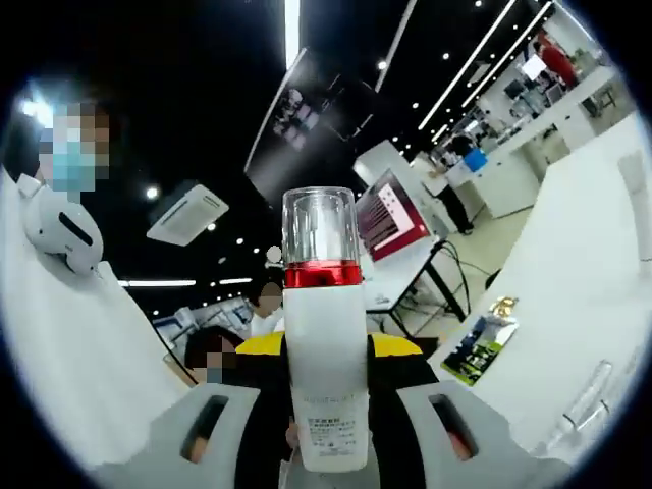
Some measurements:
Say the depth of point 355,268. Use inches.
approximately 3.8 inches

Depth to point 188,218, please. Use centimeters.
approximately 225.9 centimeters

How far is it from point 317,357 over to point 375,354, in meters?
approximately 0.026 meters

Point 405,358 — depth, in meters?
approximately 0.077 meters

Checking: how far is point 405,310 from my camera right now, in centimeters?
approximately 222.2 centimeters

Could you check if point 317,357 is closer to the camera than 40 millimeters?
no

